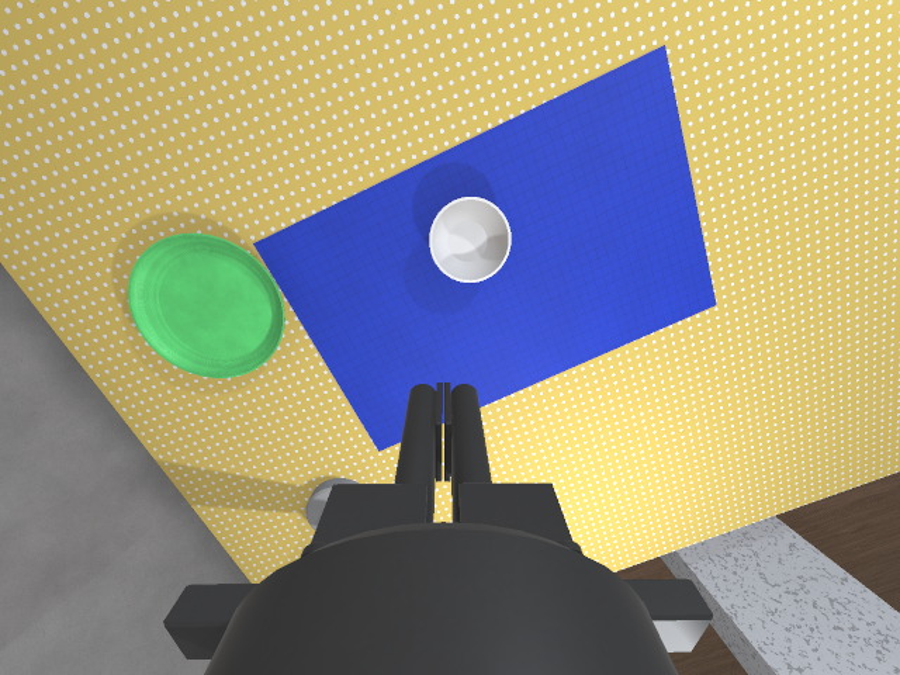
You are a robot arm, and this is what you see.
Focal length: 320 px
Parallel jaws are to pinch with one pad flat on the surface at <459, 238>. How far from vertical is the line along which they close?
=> 0°
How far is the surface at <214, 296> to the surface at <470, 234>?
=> 0.31 m
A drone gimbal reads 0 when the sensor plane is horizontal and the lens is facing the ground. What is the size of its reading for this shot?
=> 16°
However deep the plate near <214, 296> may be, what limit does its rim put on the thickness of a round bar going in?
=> 0.16 m
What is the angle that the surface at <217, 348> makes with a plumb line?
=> 90°
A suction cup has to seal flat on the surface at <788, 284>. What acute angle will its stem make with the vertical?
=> 0°
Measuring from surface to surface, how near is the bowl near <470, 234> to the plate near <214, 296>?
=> 0.18 m
